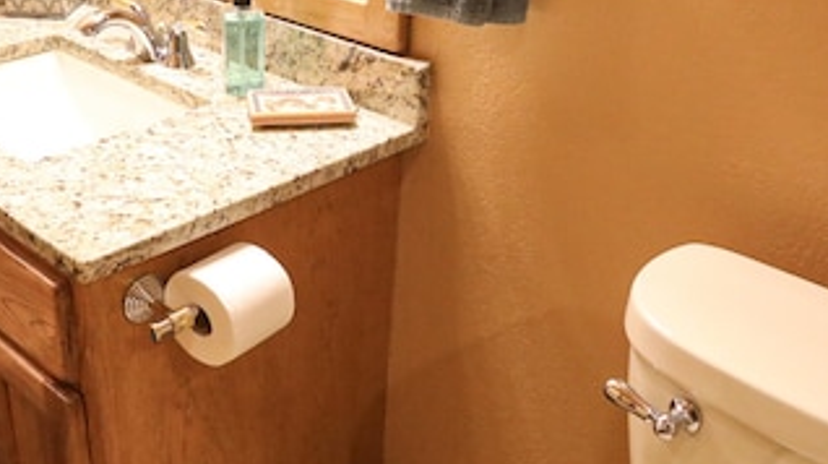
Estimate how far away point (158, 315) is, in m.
1.13
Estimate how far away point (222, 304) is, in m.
1.11
